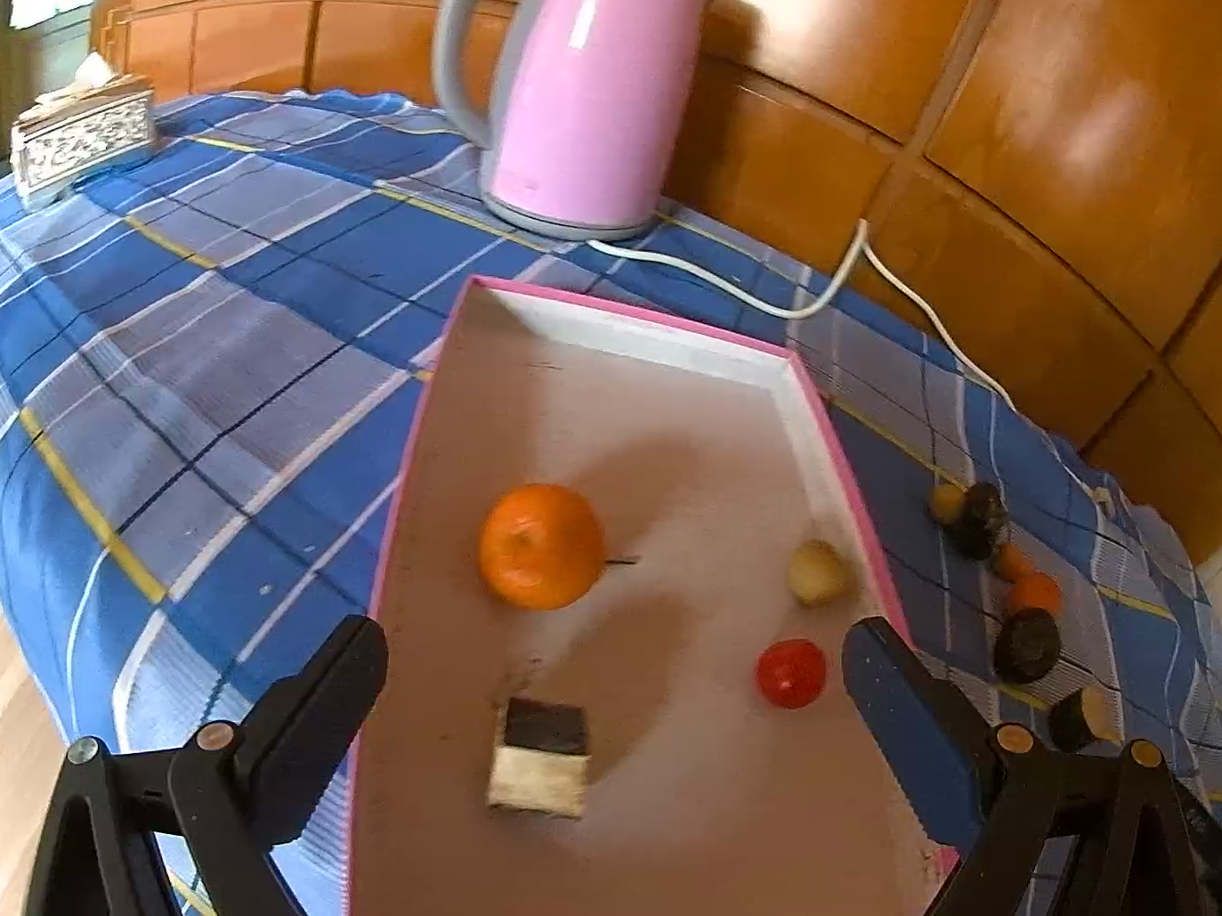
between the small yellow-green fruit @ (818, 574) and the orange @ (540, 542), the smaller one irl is the small yellow-green fruit.
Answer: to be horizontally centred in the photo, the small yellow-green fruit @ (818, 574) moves left.
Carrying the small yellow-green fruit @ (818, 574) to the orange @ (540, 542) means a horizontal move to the left in the frame.
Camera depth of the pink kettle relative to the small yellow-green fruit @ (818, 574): farther.
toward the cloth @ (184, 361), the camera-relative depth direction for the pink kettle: closer
